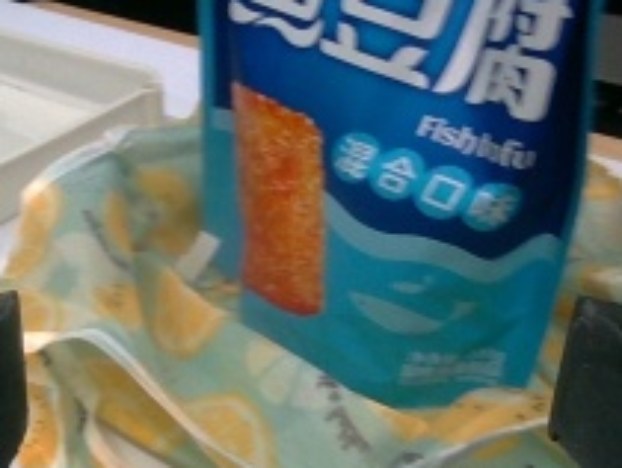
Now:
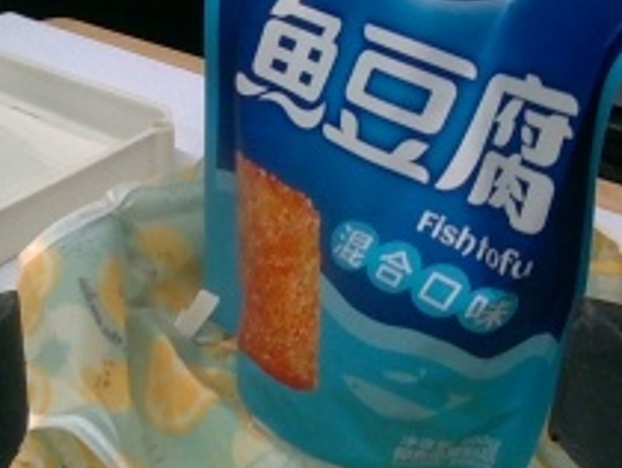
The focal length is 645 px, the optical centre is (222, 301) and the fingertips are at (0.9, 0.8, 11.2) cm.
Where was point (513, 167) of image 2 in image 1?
[511, 57]
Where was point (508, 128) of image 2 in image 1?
[504, 21]
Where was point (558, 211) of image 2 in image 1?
[559, 95]
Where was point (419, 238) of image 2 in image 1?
[420, 143]
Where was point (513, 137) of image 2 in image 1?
[510, 29]
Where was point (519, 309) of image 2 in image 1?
[522, 203]
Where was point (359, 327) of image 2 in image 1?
[364, 240]
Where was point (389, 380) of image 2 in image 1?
[395, 292]
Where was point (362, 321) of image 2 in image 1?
[366, 233]
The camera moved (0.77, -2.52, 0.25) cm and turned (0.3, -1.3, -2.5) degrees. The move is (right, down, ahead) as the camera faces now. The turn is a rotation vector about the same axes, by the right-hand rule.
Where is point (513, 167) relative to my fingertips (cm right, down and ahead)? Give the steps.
Same point in image 1: (511, 57)
Lens distortion: small
With the camera's turn undone = (511, 57) rotated by (-0.3, 1.3, 2.5) degrees = (539, 72)
Shift in y = 72 - 167 = -95 px
Pixels from centre = 72 - 301 = -229 px
Depth = (focal length * move down - pixels from centre * move ahead) / shift = (645 * (-2.52) - (-229) * 0.25) / (-95) = (-1625.4 - (-57.25)) / (-95) = -1568.15 / (-95) = 16.5 cm
Right of the camera = (x - centre x) * depth / focal length = (513 - 222) * 16.5 / 645 = 7.4 cm
Down from the camera = (y - centre y) * depth / focal length = (167 - 301) * 16.5 / 645 = -3.4 cm
From the fingertips = (right, down, depth) - fingertips = (7.4, -3.4, 16.5) - (0.9, 0.8, 11.2) = (6.5, -4.2, 5.3) cm
Is that point where the fingertips would close? no
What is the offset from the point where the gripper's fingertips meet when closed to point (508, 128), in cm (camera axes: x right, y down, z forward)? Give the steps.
Same point in image 1: (504, 21)
Lens distortion: small
With the camera's turn undone = (504, 21) rotated by (-0.3, 1.3, 2.5) degrees = (533, 35)
Shift in y = 35 - 128 = -93 px
Pixels from centre = 35 - 301 = -266 px
Depth = (focal length * move down - pixels from centre * move ahead) / shift = (645 * (-2.52) - (-266) * 0.25) / (-93) = (-1625.4 - (-66.5)) / (-93) = -1558.9 / (-93) = 16.8 cm
Right of the camera = (x - centre x) * depth / focal length = (508 - 222) * 16.8 / 645 = 7.4 cm
Down from the camera = (y - centre y) * depth / focal length = (128 - 301) * 16.8 / 645 = -4.5 cm
From the fingertips = (right, down, depth) - fingertips = (7.4, -4.5, 16.8) - (0.9, 0.8, 11.2) = (6.5, -5.3, 5.6) cm
Is that point where the fingertips would close? no
